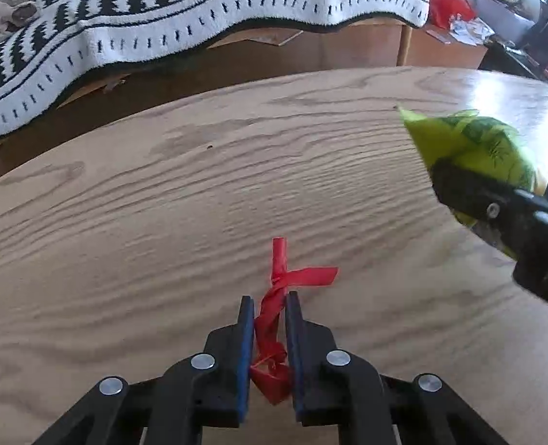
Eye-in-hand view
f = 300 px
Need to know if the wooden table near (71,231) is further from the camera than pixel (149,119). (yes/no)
no
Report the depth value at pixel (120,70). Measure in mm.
approx. 558mm
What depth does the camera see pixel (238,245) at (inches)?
approx. 6.3in
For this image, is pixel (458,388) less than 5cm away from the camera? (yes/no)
no
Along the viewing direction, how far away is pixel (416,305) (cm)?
approx. 14.0cm
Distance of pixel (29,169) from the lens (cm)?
approx. 20.2cm
